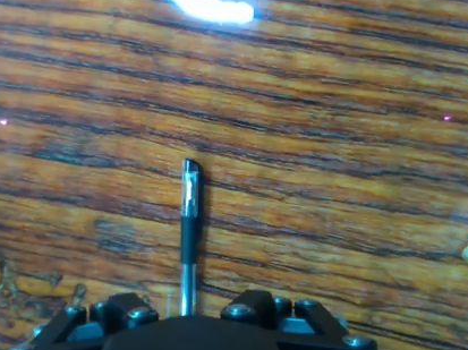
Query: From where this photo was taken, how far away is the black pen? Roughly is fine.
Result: 32 cm
